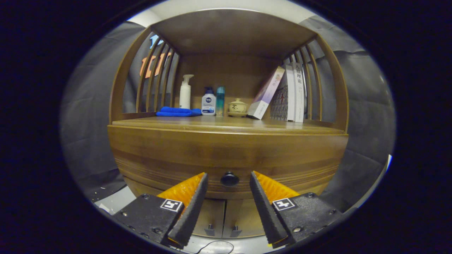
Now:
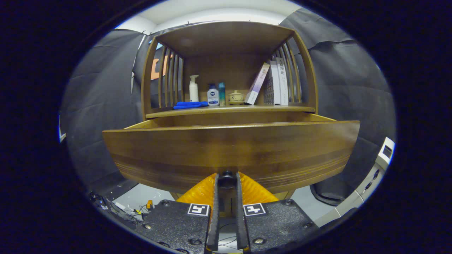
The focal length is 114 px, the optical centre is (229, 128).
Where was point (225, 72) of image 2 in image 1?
[227, 75]
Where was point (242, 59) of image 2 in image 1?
[248, 60]
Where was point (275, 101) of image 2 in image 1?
[288, 117]
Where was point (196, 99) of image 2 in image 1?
[187, 105]
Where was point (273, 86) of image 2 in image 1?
[287, 97]
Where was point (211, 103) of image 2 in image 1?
[205, 112]
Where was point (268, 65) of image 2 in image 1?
[283, 70]
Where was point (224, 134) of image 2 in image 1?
moved
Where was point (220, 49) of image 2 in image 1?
[225, 46]
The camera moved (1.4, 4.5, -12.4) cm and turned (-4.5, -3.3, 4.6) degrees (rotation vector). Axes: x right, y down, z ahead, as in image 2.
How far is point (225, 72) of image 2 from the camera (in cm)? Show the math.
Match in image 1: (227, 75)
Lens distortion: too large to triangulate
Depth ~ 57.2 cm
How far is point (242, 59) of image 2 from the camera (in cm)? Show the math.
Match in image 1: (248, 60)
Lens distortion: too large to triangulate
Depth ~ 54.3 cm
